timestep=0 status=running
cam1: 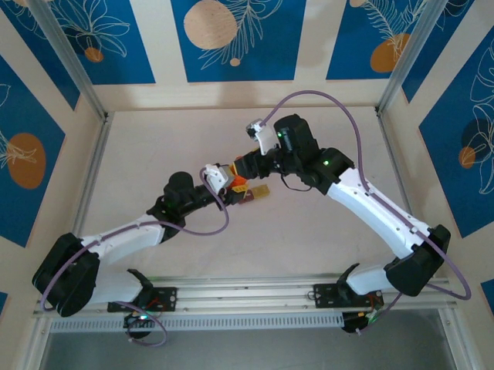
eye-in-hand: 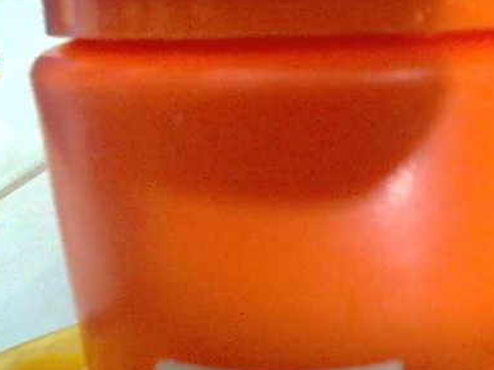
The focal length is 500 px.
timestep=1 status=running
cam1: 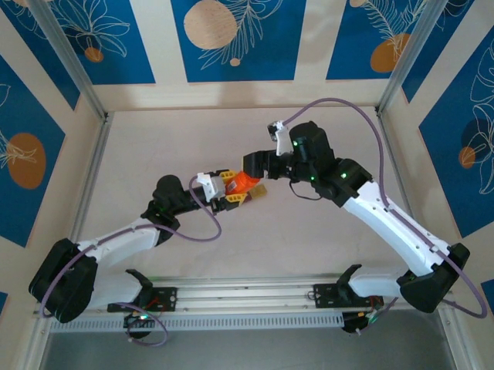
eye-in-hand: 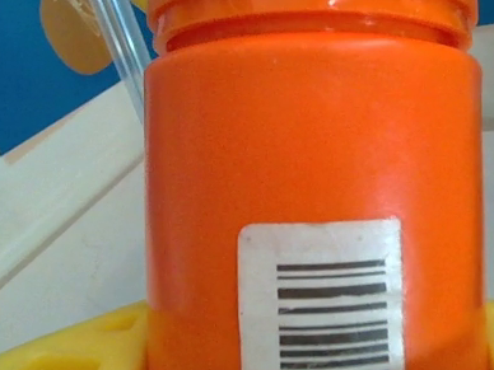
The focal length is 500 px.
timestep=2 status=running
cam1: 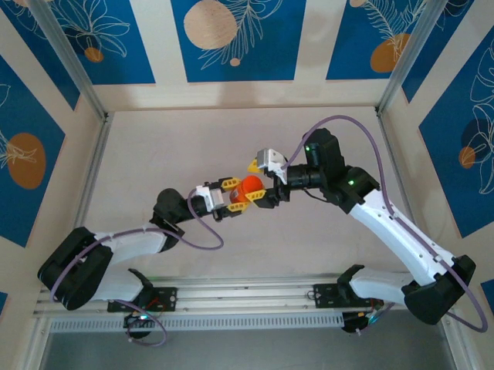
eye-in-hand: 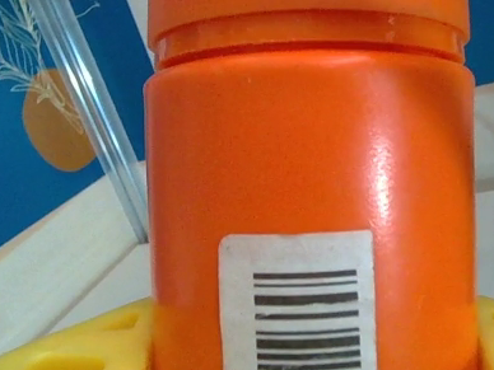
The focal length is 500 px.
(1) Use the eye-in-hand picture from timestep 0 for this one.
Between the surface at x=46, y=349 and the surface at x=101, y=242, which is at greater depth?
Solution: surface at x=46, y=349
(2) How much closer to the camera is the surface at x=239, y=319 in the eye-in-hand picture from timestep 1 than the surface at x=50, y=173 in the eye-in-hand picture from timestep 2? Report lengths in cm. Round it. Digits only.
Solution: 71
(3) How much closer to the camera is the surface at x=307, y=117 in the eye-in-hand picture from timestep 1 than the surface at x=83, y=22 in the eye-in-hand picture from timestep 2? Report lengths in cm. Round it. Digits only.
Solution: 75
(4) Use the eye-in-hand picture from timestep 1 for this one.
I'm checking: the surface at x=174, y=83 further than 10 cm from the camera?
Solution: No.
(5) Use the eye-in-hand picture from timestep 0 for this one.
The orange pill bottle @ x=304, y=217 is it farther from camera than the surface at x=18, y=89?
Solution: No.
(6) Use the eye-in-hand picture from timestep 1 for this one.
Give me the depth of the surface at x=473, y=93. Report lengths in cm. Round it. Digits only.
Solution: 6
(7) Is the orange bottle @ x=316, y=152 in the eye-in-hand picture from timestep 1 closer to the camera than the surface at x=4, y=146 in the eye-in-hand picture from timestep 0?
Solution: Yes.
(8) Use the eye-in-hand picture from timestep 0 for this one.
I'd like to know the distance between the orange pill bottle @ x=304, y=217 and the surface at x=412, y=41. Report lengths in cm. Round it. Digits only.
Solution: 2
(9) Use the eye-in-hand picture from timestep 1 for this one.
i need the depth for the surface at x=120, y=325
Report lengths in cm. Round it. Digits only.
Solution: 8
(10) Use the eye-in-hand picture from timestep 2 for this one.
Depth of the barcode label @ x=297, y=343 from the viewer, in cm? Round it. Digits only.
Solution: 6
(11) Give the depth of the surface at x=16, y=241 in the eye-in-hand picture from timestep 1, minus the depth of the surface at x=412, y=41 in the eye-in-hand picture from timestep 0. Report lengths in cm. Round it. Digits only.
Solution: 63
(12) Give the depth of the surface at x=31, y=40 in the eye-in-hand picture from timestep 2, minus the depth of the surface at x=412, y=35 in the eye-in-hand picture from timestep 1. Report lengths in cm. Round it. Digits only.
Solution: 72
